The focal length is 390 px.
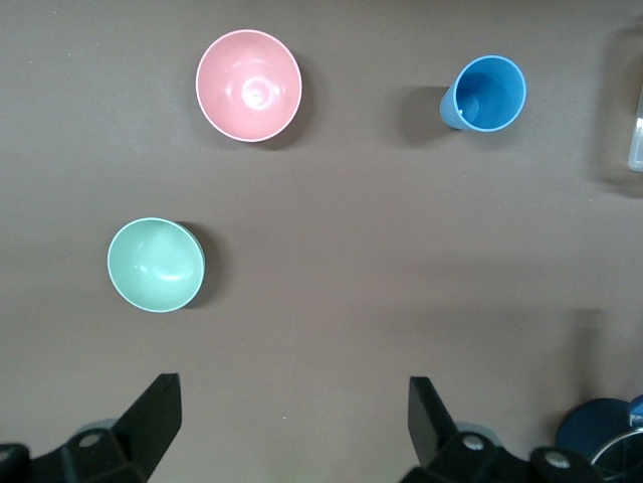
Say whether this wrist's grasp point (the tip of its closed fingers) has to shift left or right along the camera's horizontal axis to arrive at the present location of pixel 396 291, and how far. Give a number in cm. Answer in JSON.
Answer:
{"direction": "right", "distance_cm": 12.1}

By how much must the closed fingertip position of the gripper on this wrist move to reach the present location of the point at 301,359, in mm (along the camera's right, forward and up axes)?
(-24, 450, -124)

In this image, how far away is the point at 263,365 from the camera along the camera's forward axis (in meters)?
0.618

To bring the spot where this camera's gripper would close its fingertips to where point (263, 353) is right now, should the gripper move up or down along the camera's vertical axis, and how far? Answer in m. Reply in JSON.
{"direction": "down", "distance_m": 0.115}

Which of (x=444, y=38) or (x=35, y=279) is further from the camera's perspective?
(x=35, y=279)

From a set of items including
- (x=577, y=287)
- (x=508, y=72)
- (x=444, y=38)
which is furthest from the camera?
(x=577, y=287)

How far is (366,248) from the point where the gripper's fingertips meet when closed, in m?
0.426

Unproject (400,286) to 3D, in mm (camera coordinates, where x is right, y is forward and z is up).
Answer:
(116, 589, -65)

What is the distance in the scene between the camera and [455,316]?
1.955 ft

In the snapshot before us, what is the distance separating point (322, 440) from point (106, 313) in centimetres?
40.2

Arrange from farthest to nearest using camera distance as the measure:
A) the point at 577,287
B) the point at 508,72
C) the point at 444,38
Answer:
the point at 577,287 > the point at 444,38 > the point at 508,72

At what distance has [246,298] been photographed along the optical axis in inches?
23.57

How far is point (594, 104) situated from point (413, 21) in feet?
0.911

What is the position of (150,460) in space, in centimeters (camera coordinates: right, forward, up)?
(-5.6, 12.3, -7.0)

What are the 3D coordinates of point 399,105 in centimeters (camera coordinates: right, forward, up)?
(10.6, 54.3, 19.3)

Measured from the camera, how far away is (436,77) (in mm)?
536

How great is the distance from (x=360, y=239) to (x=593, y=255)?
34.9 centimetres

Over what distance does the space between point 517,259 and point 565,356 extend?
179mm

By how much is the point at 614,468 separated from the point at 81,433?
707 millimetres

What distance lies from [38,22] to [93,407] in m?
0.585

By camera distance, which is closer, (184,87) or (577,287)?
(184,87)

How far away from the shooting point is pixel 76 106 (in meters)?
0.552

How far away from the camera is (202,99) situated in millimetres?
501

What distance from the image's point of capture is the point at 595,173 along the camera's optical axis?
1.818 ft

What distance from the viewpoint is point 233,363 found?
0.618 metres

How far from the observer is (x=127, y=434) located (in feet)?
0.369
